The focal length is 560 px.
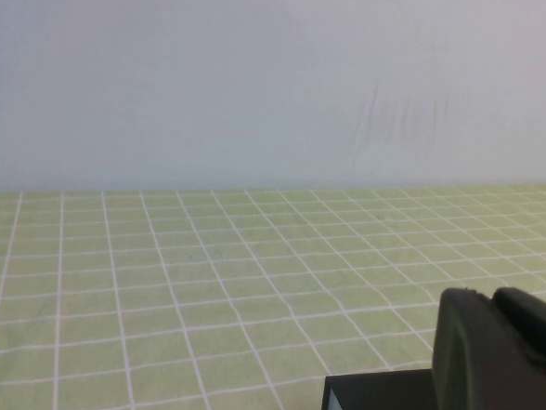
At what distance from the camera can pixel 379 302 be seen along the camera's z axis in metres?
0.539

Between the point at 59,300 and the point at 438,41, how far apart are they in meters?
0.603

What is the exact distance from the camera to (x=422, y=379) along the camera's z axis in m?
0.357

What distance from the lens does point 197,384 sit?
404 millimetres

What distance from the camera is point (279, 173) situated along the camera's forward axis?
2.691 feet

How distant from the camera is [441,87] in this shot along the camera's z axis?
82.9 centimetres

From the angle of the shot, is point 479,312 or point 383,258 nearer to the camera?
point 479,312

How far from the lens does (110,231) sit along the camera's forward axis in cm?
64.0

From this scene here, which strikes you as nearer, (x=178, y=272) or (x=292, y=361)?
(x=292, y=361)

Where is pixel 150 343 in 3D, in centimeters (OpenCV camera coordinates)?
(-9.7, 11.0, 44.5)

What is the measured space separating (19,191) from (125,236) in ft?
0.651

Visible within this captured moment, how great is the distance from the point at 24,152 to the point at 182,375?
42.7 cm

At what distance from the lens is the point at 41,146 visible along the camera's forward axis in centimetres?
70.9

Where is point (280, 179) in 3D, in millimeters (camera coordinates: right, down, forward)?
(12, -37, 825)

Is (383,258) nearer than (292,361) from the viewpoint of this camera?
No

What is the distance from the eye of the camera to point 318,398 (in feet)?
1.318

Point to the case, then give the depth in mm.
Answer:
(376,403), 336 mm

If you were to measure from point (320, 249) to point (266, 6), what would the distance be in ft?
1.026
